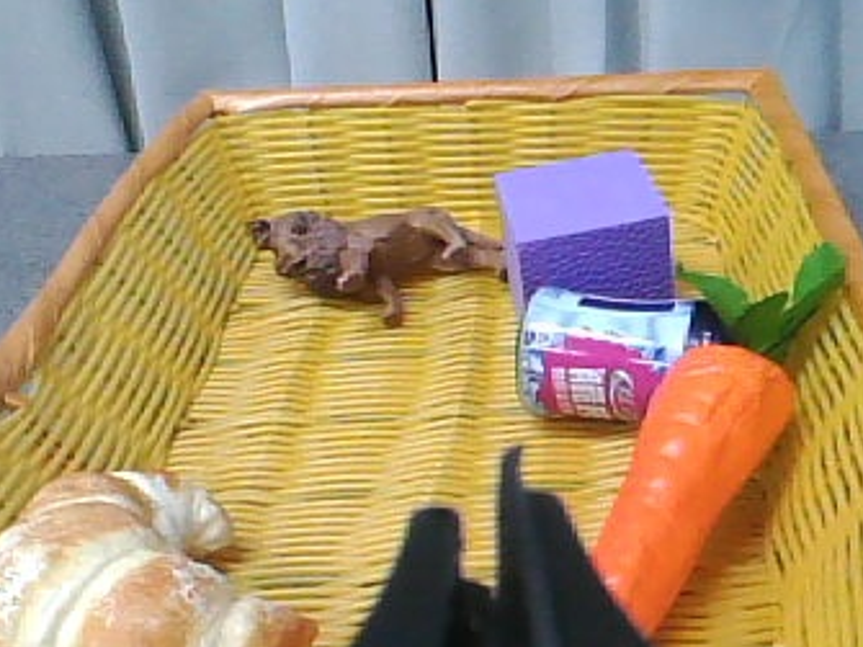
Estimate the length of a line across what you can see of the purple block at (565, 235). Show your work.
True size ≈ 6.2 cm
Opposite edges: (507, 244), (670, 221)
Size in pixels = √((670 − 507)² + (244 − 221)²) = 165 px
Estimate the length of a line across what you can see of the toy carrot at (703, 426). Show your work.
True size ≈ 3.8 cm
Opposite edges: (651, 407), (769, 451)
Size in pixels = √((769 − 651)² + (451 − 407)²) = 126 px
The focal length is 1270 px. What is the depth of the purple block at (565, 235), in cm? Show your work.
Distance = focal length × true size / size in pixels = 1270 × 6.2 / 165 = 47.7 cm
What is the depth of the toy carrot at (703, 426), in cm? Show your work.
Distance = focal length × true size / size in pixels = 1270 × 3.8 / 126 = 38.3 cm
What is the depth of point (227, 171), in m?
0.60
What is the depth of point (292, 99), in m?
0.61
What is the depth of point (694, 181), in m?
0.61
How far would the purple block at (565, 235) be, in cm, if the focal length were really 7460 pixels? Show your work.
Distance = focal length × true size / size in pixels = 7460 × 6.2 / 165 = 280.3 cm
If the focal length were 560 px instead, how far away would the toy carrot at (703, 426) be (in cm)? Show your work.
Distance = focal length × true size / size in pixels = 560 × 3.8 / 126 = 16.9 cm
